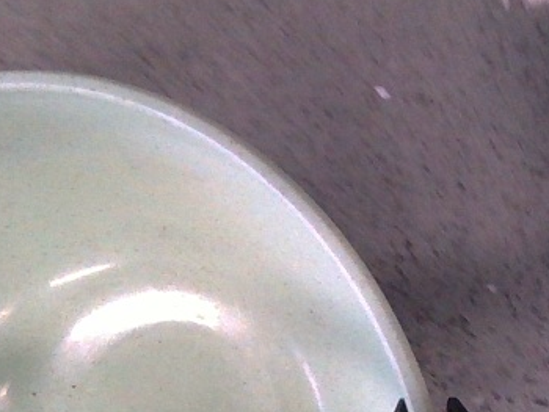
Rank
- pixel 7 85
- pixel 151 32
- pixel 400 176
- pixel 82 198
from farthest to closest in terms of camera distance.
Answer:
pixel 151 32
pixel 400 176
pixel 82 198
pixel 7 85

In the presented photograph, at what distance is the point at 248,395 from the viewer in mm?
140

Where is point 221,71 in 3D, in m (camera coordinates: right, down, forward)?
(-0.018, -0.047, 0.233)

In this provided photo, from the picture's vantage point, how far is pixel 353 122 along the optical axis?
8.42 inches

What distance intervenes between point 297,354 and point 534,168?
0.347 ft

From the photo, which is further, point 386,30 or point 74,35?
point 74,35

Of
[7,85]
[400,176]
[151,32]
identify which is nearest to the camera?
[7,85]

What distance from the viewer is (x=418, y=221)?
199mm

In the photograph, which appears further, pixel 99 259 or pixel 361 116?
pixel 361 116

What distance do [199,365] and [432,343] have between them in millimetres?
80

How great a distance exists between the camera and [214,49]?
0.24 meters

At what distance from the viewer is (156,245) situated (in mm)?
142

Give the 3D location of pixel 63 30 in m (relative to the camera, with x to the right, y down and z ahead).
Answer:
(-0.079, -0.066, 0.257)

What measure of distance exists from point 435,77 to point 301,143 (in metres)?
0.05

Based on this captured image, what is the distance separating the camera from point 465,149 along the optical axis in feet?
0.66

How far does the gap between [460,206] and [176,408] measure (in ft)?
0.35

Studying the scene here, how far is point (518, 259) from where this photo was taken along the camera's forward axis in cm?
18.7

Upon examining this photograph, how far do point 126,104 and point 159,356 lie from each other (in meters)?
0.07

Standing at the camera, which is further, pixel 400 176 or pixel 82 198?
pixel 400 176

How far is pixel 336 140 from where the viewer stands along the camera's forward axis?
21.4 centimetres

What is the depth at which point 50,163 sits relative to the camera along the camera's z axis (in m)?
0.13

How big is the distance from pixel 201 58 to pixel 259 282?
12.5 centimetres

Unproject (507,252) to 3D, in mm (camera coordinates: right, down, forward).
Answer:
(73, 14, 188)
